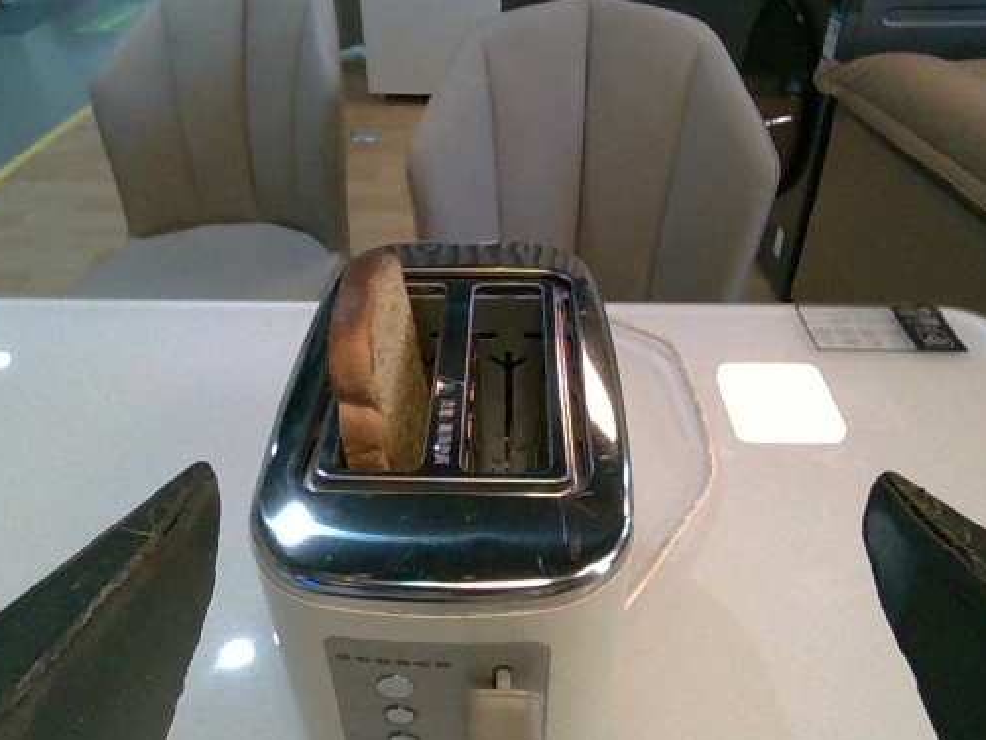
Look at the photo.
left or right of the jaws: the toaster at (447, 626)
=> left
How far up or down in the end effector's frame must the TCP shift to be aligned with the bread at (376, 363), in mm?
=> down 113mm
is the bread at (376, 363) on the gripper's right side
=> no
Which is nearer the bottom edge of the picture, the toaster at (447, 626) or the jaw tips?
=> the toaster at (447, 626)
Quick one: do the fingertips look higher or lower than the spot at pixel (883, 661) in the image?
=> higher
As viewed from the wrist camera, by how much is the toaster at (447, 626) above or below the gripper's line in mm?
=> down 160mm
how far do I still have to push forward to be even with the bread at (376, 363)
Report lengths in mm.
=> 204mm
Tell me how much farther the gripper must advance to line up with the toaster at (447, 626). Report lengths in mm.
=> 108mm
